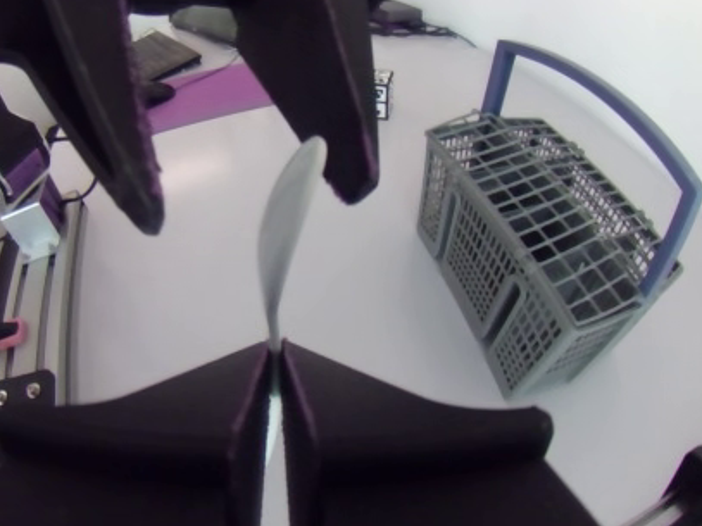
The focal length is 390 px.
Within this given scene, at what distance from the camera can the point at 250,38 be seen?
0.111 metres

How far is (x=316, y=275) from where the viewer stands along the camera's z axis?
1.243 feet

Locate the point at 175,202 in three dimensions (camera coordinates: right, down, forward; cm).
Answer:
(-21.8, -7.6, 45.1)

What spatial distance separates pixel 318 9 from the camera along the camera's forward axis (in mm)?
83

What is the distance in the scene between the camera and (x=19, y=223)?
0.310m

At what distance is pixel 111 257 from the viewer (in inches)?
15.33

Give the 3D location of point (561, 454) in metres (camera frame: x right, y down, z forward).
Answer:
(0.178, 0.154, 0.260)

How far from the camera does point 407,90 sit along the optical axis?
2.142 feet

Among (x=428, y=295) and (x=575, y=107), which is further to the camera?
(x=575, y=107)

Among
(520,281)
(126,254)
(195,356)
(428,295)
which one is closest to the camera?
(520,281)

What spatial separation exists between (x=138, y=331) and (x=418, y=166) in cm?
38.5

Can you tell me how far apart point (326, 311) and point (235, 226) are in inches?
6.01

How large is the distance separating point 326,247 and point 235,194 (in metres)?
0.146

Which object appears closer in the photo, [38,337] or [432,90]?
[38,337]

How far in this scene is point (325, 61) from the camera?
3.44 inches

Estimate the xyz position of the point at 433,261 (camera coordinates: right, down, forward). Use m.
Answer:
(0.084, -0.001, 0.392)

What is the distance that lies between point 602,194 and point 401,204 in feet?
0.750

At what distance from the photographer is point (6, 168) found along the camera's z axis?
0.900 feet

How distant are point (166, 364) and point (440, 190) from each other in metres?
0.289

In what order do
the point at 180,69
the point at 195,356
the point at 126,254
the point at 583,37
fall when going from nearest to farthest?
the point at 195,356 → the point at 126,254 → the point at 583,37 → the point at 180,69

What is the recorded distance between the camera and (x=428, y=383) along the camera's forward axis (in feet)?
1.006

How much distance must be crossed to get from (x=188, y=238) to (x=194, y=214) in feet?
0.135

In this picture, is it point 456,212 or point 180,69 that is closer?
point 456,212
